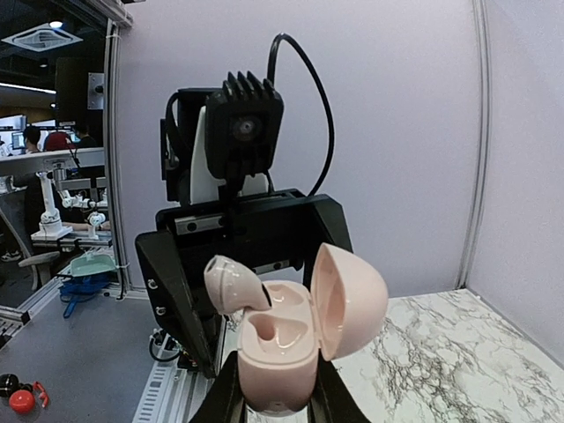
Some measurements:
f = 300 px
Query: What's nearer the camera in this picture, pixel (144, 410) or the socket at pixel (264, 332)?
Result: The socket at pixel (264, 332)
Query: Depth reading at pixel (360, 401)?
Result: 422 millimetres
Query: I need the actual distance from the socket at pixel (264, 332) to pixel (360, 401), not the on-screen one.
Result: 469 millimetres
